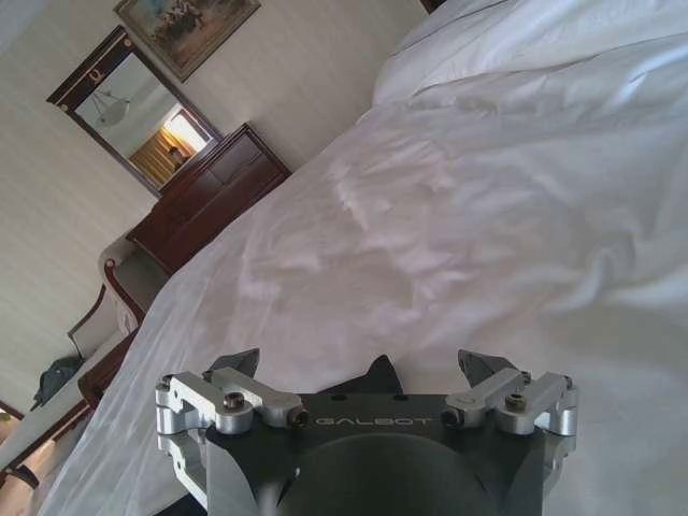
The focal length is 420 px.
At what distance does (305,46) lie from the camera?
311.2 centimetres

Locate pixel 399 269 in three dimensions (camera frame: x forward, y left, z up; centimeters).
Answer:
(46.3, -6.5, -0.8)

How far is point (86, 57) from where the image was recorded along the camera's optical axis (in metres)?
2.919

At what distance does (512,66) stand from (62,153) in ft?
11.171

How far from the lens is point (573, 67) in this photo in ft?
1.705

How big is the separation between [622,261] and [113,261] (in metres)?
2.947

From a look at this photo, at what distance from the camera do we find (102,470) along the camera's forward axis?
59.2cm

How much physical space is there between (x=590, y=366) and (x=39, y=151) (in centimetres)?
378.9

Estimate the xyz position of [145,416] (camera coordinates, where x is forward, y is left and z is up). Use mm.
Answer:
(645, 299, -239)

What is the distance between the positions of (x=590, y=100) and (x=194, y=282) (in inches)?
38.85

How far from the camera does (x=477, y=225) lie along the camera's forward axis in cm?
41.7

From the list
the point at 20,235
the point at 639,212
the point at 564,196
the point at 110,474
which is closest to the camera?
the point at 639,212

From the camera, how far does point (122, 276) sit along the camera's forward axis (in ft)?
9.221

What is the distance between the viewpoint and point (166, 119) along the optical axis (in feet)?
10.209

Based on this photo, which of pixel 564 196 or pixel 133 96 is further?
pixel 133 96

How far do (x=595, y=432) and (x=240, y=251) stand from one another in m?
0.935

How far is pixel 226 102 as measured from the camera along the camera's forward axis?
10.365ft

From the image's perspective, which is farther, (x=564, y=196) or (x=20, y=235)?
(x=20, y=235)

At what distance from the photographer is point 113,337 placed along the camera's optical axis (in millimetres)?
3273

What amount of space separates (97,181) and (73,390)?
1554 millimetres

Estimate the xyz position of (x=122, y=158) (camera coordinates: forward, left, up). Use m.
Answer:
(3.133, 1.631, 0.774)

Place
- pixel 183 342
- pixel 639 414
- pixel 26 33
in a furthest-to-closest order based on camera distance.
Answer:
1. pixel 26 33
2. pixel 183 342
3. pixel 639 414

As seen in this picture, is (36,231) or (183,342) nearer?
(183,342)
